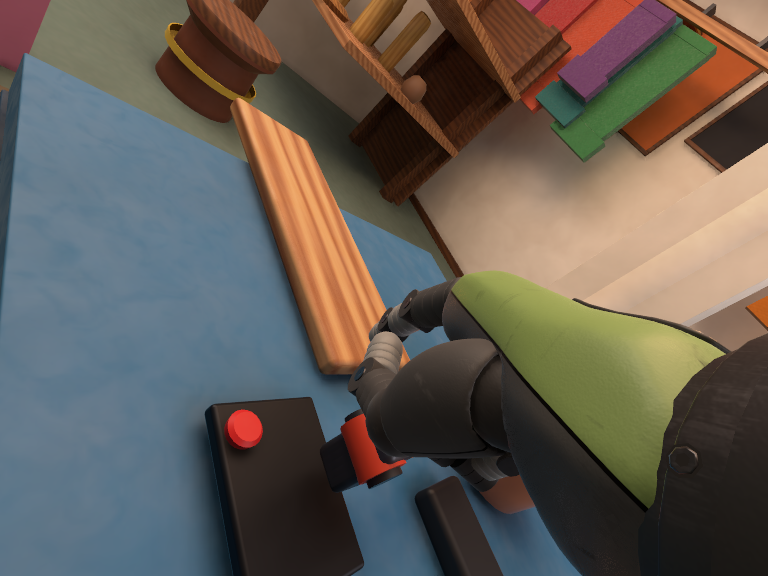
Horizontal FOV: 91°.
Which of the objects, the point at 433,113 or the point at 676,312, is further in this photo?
the point at 433,113

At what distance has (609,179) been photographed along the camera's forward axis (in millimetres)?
3337

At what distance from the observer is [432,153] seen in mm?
3517

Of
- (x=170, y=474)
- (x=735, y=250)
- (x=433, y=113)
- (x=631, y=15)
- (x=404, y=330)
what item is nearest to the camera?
(x=404, y=330)

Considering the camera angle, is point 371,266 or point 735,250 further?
point 735,250

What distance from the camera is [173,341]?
309mm

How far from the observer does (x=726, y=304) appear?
4.530 ft

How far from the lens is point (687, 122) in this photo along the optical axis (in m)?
3.040

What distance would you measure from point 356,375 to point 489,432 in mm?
81

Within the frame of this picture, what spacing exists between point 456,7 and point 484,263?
2.191 meters

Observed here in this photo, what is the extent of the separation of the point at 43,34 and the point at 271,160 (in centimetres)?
177.0

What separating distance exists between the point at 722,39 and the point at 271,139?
3419mm

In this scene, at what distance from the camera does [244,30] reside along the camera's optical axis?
1.989 meters

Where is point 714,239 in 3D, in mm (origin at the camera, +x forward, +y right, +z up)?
(1273, 1105, 162)

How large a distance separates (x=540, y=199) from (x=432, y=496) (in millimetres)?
3739

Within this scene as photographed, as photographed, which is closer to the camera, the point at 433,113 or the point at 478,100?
the point at 478,100

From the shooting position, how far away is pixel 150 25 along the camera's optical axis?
2293 millimetres

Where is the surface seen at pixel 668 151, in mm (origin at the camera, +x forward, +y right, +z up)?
(3113, 2327, 1116)

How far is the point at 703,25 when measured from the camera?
103.24 inches

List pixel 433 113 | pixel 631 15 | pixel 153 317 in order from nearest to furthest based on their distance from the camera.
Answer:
pixel 153 317 → pixel 631 15 → pixel 433 113

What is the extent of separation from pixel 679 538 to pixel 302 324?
42.2 cm

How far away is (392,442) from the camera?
0.368ft

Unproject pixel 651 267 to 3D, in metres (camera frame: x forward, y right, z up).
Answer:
(1.366, 0.960, 0.074)
